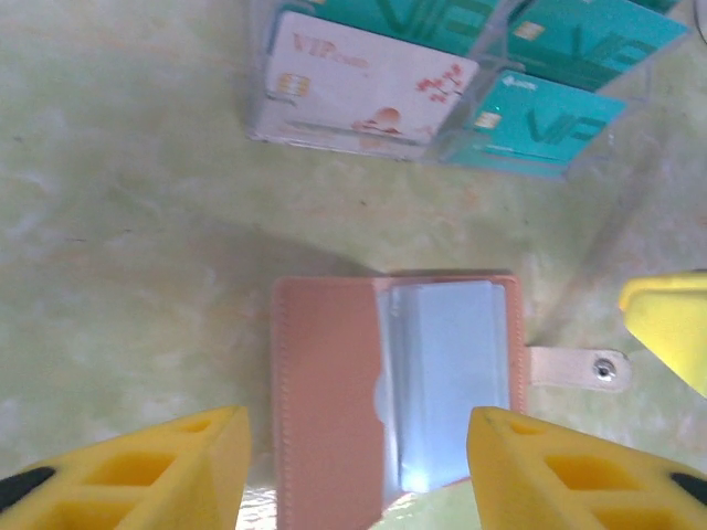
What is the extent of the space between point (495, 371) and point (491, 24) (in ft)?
0.543

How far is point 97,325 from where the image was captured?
16.1cm

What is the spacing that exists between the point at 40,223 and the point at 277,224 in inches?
3.46

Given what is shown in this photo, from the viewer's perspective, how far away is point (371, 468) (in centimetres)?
19.2

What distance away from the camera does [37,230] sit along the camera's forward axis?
0.155 meters

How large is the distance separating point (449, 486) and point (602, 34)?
231mm

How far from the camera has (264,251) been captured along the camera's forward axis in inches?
7.44

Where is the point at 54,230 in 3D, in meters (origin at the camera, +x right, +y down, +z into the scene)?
(-0.109, -0.013, 0.157)

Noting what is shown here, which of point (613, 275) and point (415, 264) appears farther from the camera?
point (613, 275)

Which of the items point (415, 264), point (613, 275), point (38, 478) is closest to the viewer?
point (38, 478)

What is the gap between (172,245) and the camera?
0.569 ft

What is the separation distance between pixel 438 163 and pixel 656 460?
0.608 feet

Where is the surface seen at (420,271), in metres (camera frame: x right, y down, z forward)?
(0.034, 0.003, 0.222)

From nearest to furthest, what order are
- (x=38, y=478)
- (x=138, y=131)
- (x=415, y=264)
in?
(x=38, y=478) < (x=138, y=131) < (x=415, y=264)

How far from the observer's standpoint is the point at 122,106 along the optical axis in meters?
0.169

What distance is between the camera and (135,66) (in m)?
0.172

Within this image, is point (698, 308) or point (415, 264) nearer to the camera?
point (698, 308)

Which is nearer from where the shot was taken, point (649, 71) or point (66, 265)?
point (66, 265)

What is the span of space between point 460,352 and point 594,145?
177 millimetres

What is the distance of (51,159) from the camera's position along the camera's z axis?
158mm

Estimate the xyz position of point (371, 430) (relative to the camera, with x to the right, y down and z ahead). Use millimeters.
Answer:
(8, 73, 192)

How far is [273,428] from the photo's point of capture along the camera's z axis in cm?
18.5

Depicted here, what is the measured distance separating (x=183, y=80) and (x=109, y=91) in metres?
0.029
